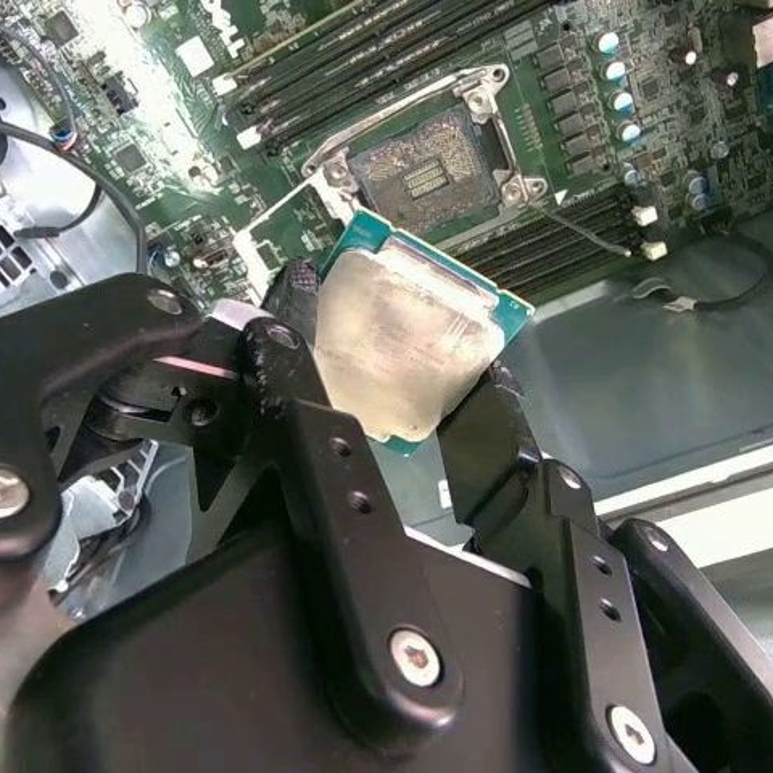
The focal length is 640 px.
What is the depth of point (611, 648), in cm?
7.8
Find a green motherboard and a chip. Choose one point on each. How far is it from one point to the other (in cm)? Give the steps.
Green motherboard: at (483, 121), depth ~ 28.8 cm
Chip: at (422, 177), depth ~ 30.4 cm
Offset across the image ~ 3.3 cm
Depth offset = 30.4 - 28.8 = 1.6 cm
Straight-line distance = sqrt(offset across the image**2 + depth offset**2) = sqrt(3.3**2 + 1.6**2) = 3.7 cm
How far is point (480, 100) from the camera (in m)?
0.282
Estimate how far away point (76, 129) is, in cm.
28.1
